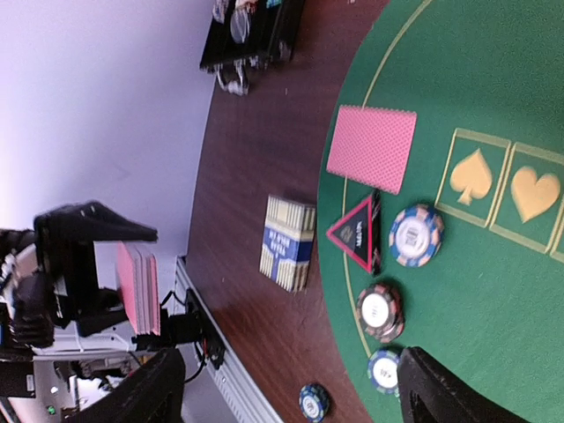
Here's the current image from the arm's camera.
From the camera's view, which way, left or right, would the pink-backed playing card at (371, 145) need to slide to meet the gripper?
Left
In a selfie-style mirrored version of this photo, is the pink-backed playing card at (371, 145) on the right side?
No
